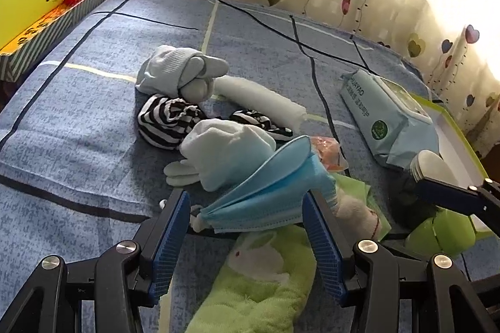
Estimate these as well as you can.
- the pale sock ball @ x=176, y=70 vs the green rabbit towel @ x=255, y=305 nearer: green rabbit towel
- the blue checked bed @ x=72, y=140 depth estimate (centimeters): 19.2
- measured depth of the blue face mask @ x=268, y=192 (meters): 0.156
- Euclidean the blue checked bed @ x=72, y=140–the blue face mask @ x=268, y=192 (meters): 0.165
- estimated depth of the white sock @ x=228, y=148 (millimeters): 166
